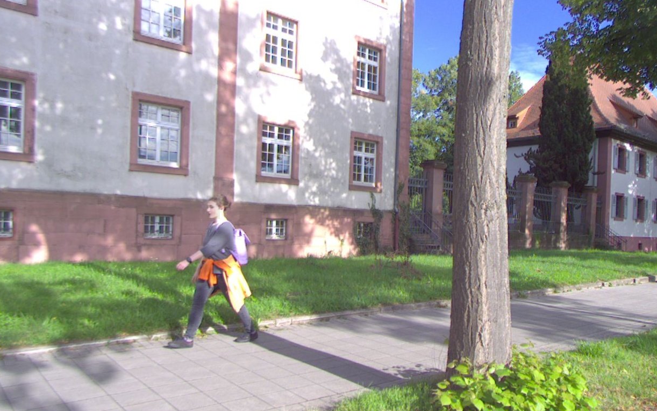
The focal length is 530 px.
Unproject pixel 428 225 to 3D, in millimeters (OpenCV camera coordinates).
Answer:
(4140, 787, 21670)

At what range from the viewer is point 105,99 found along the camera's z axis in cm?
1408

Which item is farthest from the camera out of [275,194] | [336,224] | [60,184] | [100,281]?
[336,224]

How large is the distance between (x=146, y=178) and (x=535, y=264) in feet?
35.8

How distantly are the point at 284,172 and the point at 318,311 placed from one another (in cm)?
1063

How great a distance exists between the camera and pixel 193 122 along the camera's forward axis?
15.4m

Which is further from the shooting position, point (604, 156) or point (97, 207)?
point (604, 156)

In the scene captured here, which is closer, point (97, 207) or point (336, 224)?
point (97, 207)

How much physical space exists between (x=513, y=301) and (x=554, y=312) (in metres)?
1.09

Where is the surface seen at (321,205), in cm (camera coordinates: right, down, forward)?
(-21, 2, 1816)

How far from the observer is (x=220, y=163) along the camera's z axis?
15.9m

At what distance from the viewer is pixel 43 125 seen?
520 inches

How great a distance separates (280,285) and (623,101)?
35.1 meters

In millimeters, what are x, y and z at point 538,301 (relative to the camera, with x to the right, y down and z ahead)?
(3799, 1665, 9355)

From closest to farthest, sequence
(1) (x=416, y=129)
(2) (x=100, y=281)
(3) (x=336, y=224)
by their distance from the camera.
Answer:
(2) (x=100, y=281)
(3) (x=336, y=224)
(1) (x=416, y=129)

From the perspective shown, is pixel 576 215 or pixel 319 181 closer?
pixel 319 181

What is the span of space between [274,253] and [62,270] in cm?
766

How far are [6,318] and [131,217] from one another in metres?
8.68

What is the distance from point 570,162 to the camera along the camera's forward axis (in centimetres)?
3033

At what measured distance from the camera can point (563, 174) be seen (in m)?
30.1

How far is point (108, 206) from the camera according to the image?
14.0 metres

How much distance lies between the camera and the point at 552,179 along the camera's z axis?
29877mm

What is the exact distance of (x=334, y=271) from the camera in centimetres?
1106
